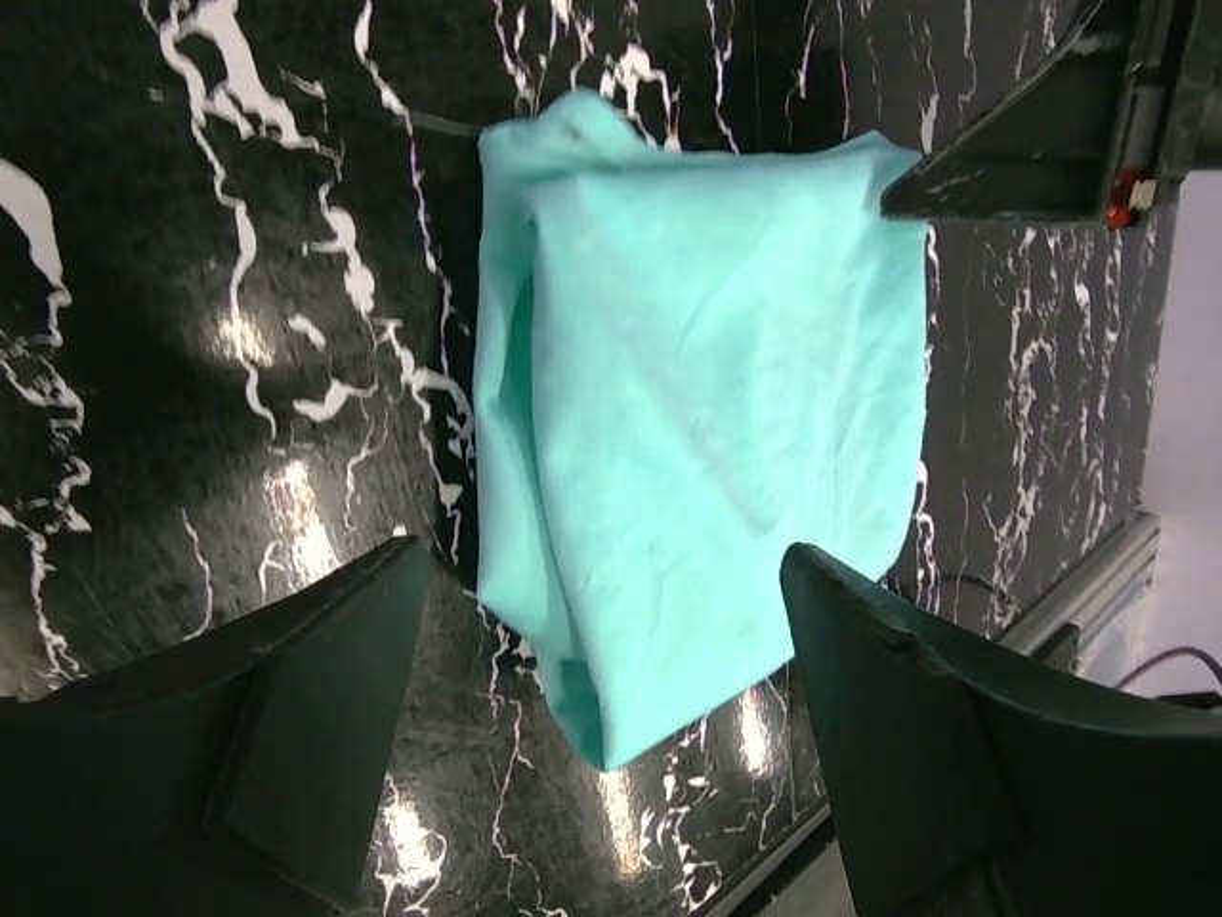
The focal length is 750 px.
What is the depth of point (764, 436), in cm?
28.8
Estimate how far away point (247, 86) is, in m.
0.183
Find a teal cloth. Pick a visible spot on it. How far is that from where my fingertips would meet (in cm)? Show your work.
Where the fingertips would meet: pixel (604, 562), depth ≈ 14.9 cm
Teal cloth: pixel (701, 335), depth ≈ 25.8 cm
Forward = object depth - fingertip depth = 25.8 - 14.9 = 10.9 cm
Right of the fingertips ≈ 3.2 cm
Down from the fingertips ≈ -6.4 cm
Distance = sqrt(forward^2 + right^2 + down^2) = sqrt(10.9^2 + 3.2^2 + (-6.4)^2) = 13.0 cm
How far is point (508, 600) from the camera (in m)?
0.224
